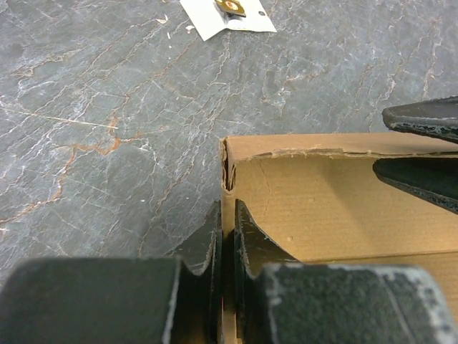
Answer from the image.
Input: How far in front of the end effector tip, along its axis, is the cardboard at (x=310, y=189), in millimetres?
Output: About 15 mm
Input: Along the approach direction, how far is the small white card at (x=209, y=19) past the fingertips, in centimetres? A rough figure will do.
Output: About 19 cm
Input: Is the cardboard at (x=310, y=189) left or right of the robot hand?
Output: Right
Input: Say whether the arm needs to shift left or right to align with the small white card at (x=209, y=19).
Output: Left
